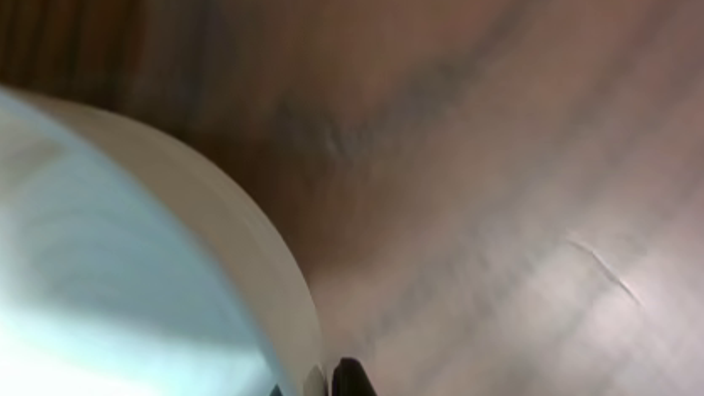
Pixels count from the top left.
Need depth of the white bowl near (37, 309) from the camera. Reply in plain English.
From where the picture was taken, the white bowl near (37, 309) is about 11.8 centimetres away.
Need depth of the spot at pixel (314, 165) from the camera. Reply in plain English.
From where the picture was taken, the spot at pixel (314, 165) is about 11.9 centimetres away.
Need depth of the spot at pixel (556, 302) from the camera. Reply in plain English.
From where the picture was taken, the spot at pixel (556, 302) is about 12.6 centimetres away.
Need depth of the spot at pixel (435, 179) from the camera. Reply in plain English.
From where the picture was taken, the spot at pixel (435, 179) is about 12.0 centimetres away.
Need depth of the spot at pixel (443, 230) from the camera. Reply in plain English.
From where the picture was taken, the spot at pixel (443, 230) is about 12.2 centimetres away.
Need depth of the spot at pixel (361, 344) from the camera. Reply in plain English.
From where the picture was taken, the spot at pixel (361, 344) is about 12.9 centimetres away.
